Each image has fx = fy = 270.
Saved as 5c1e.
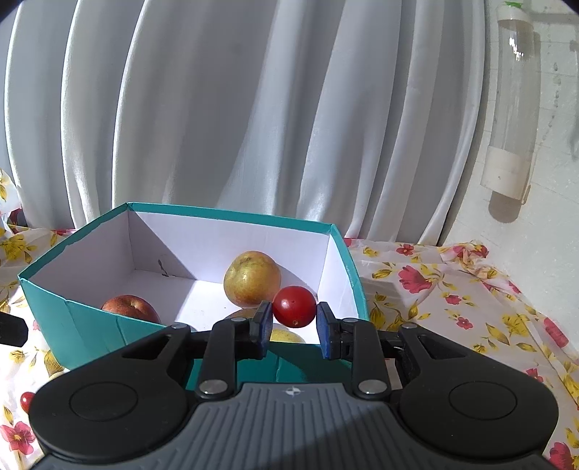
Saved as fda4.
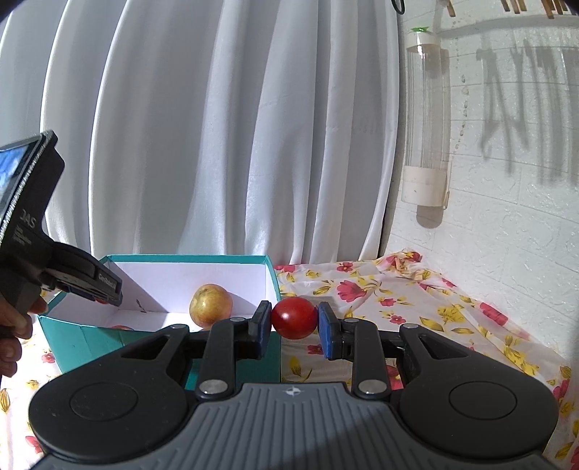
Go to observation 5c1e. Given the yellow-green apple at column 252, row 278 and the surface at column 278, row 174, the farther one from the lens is the surface at column 278, row 174.
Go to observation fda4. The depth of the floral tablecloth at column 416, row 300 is fifty-one centimetres.
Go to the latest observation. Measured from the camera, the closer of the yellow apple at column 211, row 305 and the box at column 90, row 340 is the box.
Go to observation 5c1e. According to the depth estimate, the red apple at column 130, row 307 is twenty-two centimetres from the camera.
